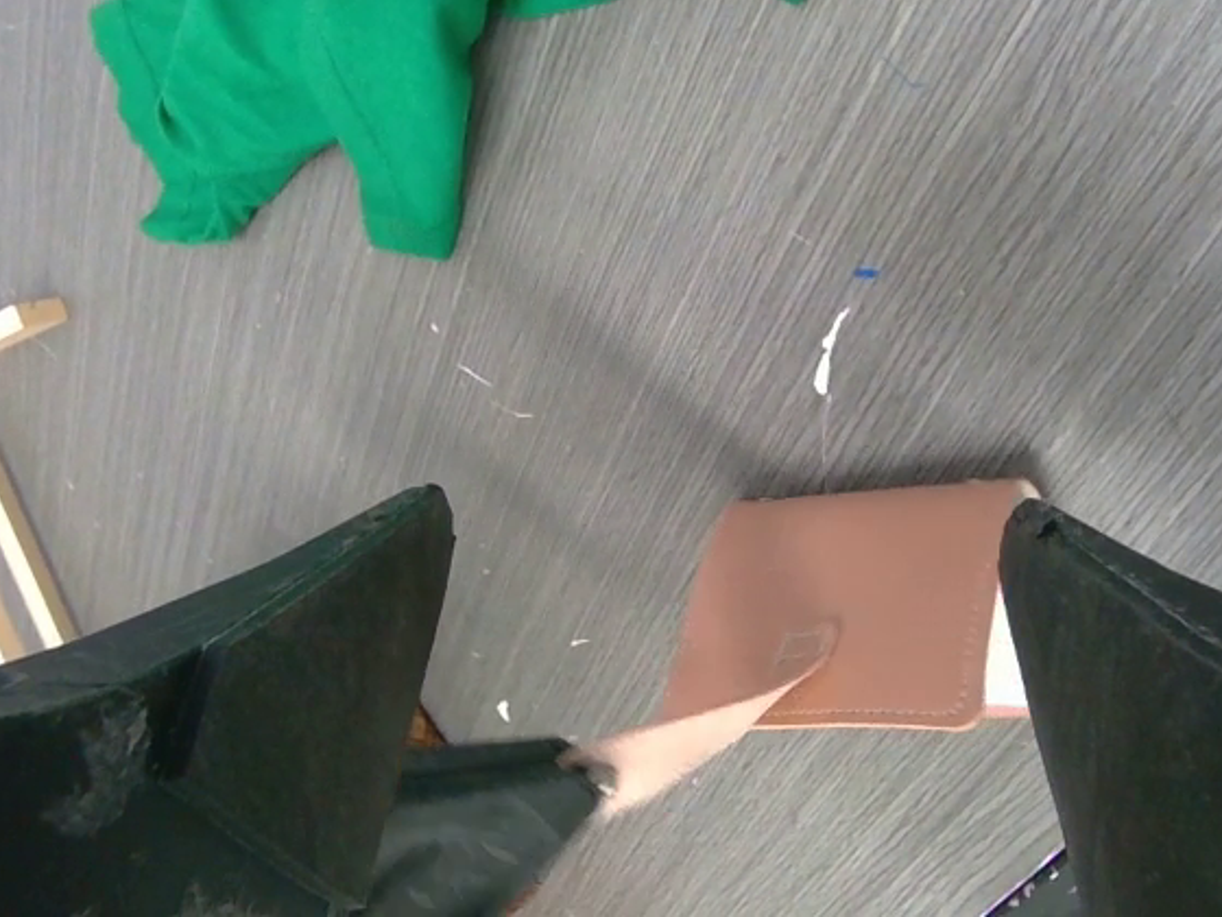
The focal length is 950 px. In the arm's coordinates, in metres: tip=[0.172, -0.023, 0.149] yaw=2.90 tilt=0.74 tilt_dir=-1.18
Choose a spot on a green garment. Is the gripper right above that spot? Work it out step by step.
Green garment: at (354, 70)
Spot straight below the gripper: (967, 337)
Error right in the image ≈ -0.187 m
Error up in the image ≈ 0.075 m
Image right, in the arm's axes = (cos(yaw), sin(yaw)) = (cos(2.90), sin(2.90)) = (-0.971, 0.239)
Image up, in the arm's axes = (-sin(yaw), cos(yaw)) = (-0.239, -0.971)
Move = error right × image right + error up × image up = -0.187 × (-0.971, 0.239) + 0.075 × (-0.239, -0.971) = (0.164, -0.118) m
Goal = tip + move = (0.172, -0.023) + (0.164, -0.118) = (0.336, -0.141) m
Distance to move = √(0.164² + (-0.118)²) = 0.202 m
Lined up (within 0.02 m)? 0.202 ≥ 0.02, so no
